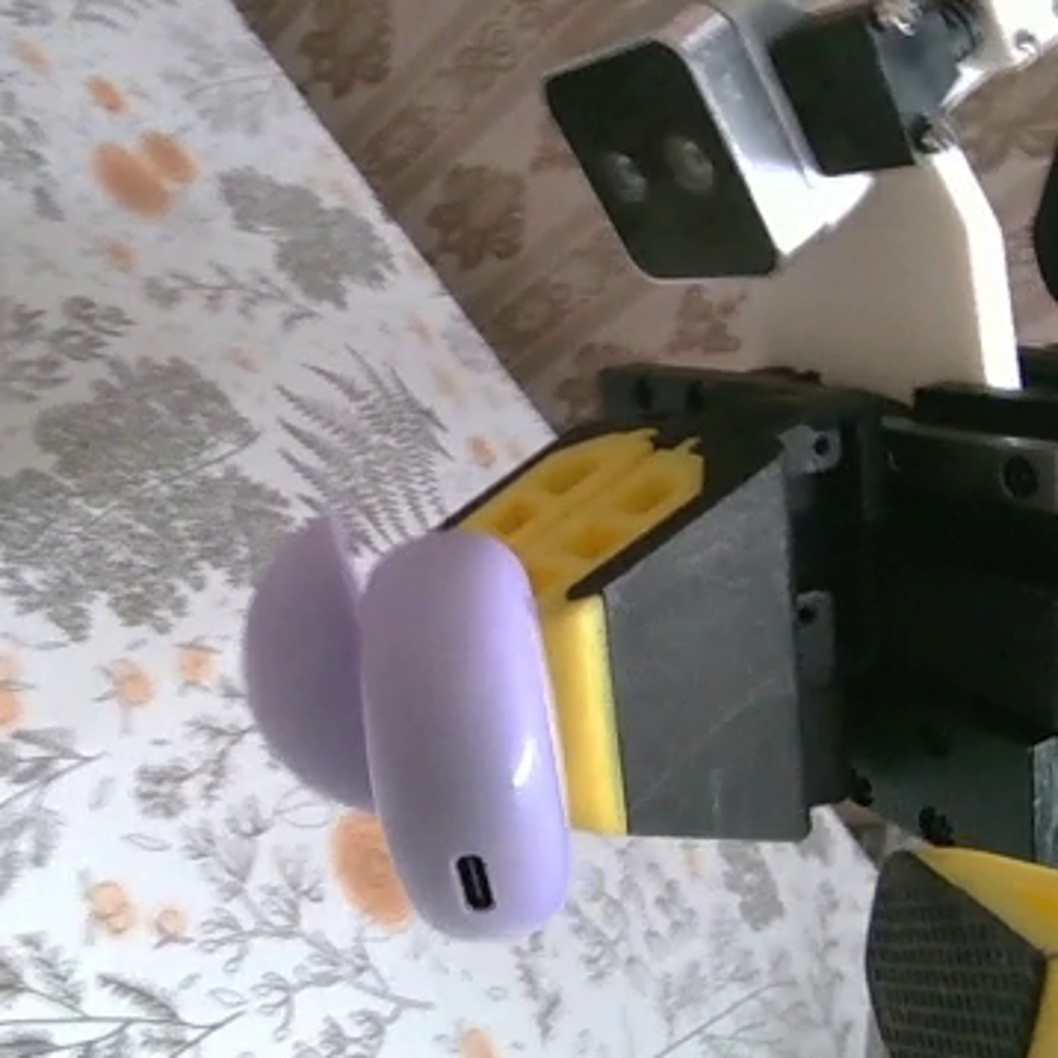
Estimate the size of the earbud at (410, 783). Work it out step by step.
True span ≈ 4.0 cm
Edges: (384, 561), (427, 922)
Span in pixels = √((427 − 384)² + (922 − 561)²) = 364 px
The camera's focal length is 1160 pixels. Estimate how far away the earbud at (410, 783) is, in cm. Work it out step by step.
Depth = focal length × true span ÷ span in pixels = 1160 × 4.0 ÷ 364 = 12.7 cm
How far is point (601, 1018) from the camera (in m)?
0.423
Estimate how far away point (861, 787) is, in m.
0.186
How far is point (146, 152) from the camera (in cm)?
52.6
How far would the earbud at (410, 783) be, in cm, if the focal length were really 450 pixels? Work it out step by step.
Depth = focal length × true span ÷ span in pixels = 450 × 4.0 ÷ 364 = 4.9 cm
